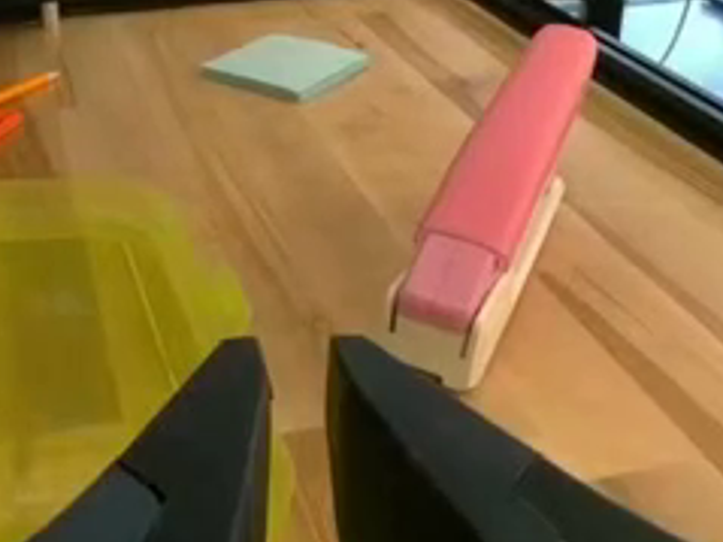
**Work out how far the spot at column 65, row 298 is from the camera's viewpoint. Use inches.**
15.4

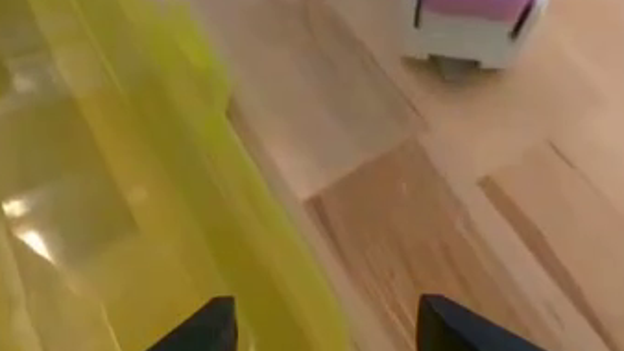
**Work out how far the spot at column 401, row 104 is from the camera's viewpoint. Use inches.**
7.4

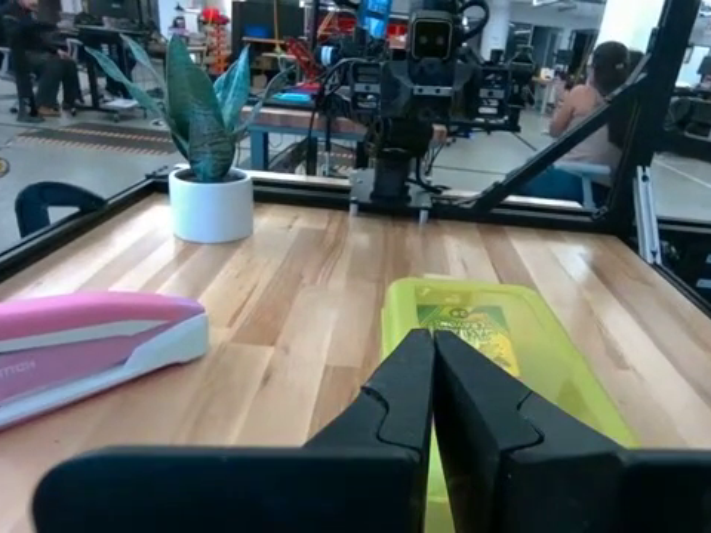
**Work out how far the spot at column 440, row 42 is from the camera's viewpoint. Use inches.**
21.0

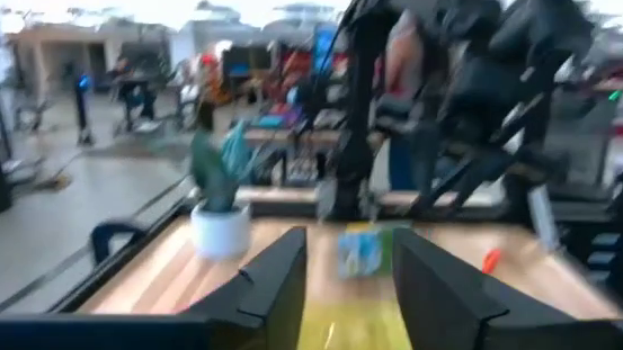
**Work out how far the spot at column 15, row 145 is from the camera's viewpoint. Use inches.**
153.2

